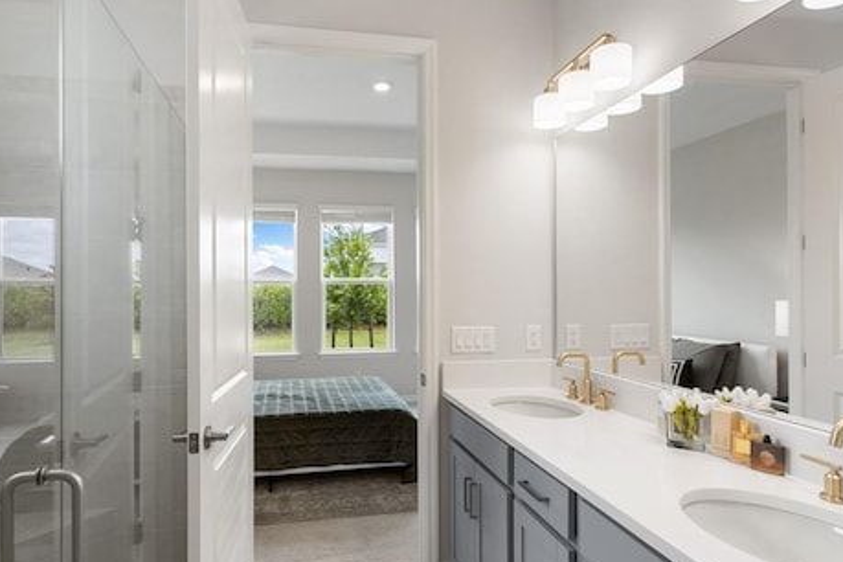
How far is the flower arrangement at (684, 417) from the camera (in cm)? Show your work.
Endpoints: (687, 388), (687, 447)
Physical size ~ 17.4 cm
Size in the image = 447 - 388 = 59 px
Focal length ~ 510 px
Depth = focal length * physical size / size in the image = 510 * 17.4 / 59 = 150.4 cm
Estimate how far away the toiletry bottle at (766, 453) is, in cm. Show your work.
Endpoints: (768, 435), (768, 473)
Physical size ~ 9.6 cm
Size in the image = 473 - 435 = 38 px
Depth = focal length * physical size / size in the image = 510 * 9.6 / 38 = 128.8 cm
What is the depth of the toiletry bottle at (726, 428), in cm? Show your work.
Endpoints: (727, 405), (717, 455)
Physical size ~ 14.1 cm
Size in the image = sqrt((727 - 717)**2 + (455 - 405)**2) = 51 px
Depth = focal length * physical size / size in the image = 510 * 14.1 / 51 = 141.0 cm
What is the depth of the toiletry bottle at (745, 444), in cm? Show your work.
Endpoints: (751, 421), (736, 463)
Physical size ~ 11.7 cm
Size in the image = sqrt((751 - 736)**2 + (463 - 421)**2) = 45 px
Depth = focal length * physical size / size in the image = 510 * 11.7 / 45 = 132.6 cm
